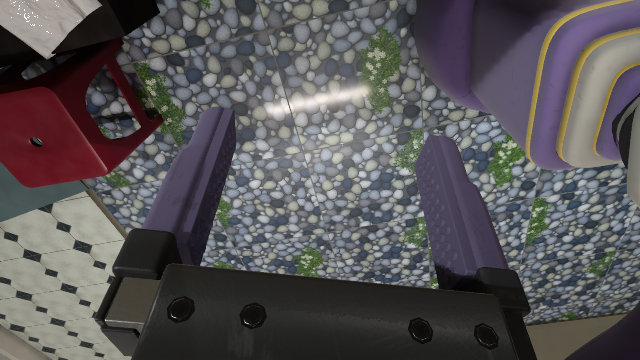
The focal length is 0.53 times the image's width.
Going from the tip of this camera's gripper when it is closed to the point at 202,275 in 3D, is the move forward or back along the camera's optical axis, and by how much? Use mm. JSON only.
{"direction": "back", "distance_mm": 62}

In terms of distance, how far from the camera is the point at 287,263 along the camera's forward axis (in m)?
1.536

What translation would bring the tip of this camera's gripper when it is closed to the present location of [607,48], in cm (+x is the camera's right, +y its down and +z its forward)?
(36.3, -15.3, 31.6)

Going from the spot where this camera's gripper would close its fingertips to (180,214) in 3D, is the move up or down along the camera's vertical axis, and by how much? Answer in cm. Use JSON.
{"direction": "down", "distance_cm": 2.4}

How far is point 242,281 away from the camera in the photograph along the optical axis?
0.068 metres

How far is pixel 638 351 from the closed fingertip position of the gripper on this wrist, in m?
0.209

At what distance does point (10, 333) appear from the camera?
72.61 inches

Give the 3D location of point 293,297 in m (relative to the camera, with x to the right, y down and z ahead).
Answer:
(-0.005, 0.023, 0.067)

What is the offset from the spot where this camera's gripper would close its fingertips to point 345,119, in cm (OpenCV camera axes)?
(7.7, -17.6, 97.6)

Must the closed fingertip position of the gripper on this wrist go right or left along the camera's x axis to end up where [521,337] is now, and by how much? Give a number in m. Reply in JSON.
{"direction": "right", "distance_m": 0.042}

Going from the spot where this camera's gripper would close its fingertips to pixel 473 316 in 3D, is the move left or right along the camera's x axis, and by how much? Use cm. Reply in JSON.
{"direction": "right", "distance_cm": 2.7}

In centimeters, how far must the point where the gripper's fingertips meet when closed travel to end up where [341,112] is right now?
98.2

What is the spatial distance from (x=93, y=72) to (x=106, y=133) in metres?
0.342

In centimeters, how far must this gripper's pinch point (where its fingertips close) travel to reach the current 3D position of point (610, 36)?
52.5

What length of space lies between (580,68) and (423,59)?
45.9 centimetres

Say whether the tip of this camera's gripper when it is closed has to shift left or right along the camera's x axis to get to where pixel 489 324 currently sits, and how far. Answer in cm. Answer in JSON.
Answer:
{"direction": "right", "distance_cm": 3.0}

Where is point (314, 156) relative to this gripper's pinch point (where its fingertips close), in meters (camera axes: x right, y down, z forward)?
(-0.022, -0.065, 1.061)

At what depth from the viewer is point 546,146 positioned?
22.30 inches

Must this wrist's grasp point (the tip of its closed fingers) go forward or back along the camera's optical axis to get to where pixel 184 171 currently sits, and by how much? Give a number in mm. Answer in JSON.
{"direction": "back", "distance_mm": 32}
